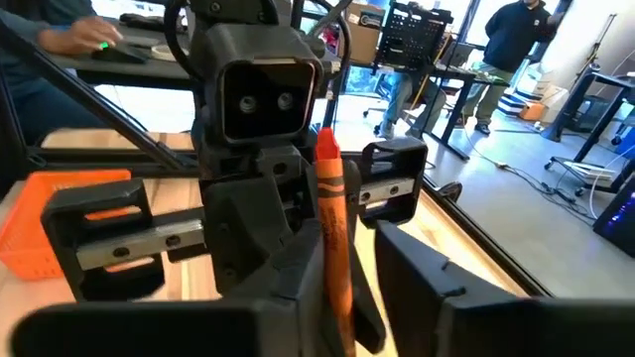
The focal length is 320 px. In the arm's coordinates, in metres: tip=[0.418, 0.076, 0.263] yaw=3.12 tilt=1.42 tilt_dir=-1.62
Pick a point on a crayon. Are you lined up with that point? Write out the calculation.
Crayon: at (332, 233)
Where the gripper would land if it went straight down: (346, 260)
Error right in the picture ≈ -0.008 m
Error up in the picture ≈ -0.004 m
Picture right, in the arm's axes = (cos(yaw), sin(yaw)) = (cos(3.12), sin(3.12)) = (-1.000, 0.022)
Picture up, in the arm's axes = (-sin(yaw), cos(yaw)) = (-0.022, -1.000)
Move = error right × picture right + error up × picture up = -0.008 × (-1.000, 0.022) + (-0.004) × (-0.022, -1.000) = (0.008, 0.004) m
Target = tip + move = (0.418, 0.076) + (0.008, 0.004) = (0.426, 0.080) m
Distance to move = √(0.008² + 0.004²) = 0.009 m
Lined up (within 0.02 m)? 0.009 < 0.02, so yes
